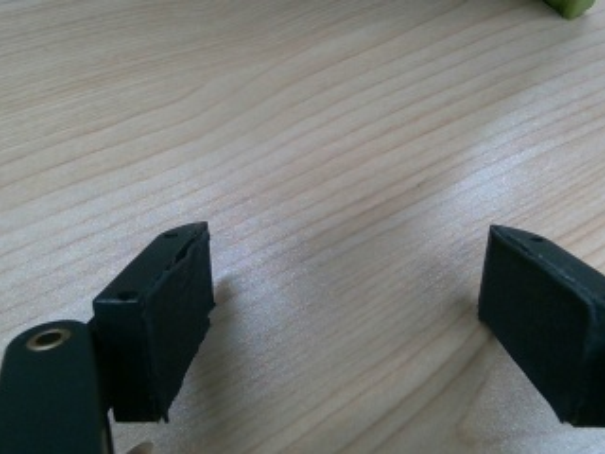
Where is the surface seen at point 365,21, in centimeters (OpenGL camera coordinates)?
(2.5, 8.0, -16.0)

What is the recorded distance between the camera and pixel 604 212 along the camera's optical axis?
117mm

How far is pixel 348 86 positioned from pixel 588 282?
10.2cm

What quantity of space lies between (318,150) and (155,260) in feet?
0.238

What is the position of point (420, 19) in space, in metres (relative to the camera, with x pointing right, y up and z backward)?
(0.046, 0.081, -0.160)

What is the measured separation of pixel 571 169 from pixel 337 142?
0.073m

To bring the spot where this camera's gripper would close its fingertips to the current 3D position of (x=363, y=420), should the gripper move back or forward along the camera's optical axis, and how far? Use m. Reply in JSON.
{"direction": "back", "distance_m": 0.022}

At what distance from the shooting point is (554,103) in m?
0.138

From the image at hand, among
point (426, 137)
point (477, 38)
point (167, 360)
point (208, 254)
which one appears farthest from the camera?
point (477, 38)

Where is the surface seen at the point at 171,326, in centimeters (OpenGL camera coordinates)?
(-2.1, -1.6, -6.7)

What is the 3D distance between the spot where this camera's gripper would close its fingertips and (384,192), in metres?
0.024

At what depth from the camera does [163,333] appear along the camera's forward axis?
6.4cm

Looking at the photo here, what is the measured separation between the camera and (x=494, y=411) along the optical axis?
0.301 ft

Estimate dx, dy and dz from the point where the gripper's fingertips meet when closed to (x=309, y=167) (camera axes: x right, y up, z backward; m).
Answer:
(-0.009, 0.026, -0.013)

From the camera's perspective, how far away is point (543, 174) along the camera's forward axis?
12.4 cm

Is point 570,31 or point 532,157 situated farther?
point 570,31

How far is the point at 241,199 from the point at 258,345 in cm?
4.3

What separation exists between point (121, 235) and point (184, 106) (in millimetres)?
50

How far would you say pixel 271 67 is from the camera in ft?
0.485

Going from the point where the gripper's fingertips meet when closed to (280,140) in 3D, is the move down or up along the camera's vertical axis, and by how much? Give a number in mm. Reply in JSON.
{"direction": "up", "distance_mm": 35}

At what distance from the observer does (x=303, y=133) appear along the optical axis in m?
0.133

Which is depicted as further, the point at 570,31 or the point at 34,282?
the point at 570,31

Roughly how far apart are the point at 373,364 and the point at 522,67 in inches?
4.75

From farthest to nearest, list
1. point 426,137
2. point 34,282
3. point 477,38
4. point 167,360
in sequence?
1. point 477,38
2. point 426,137
3. point 34,282
4. point 167,360

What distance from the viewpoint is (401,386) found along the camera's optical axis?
95mm

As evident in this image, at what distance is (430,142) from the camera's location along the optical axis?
0.130 m

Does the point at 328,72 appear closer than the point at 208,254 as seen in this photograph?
No
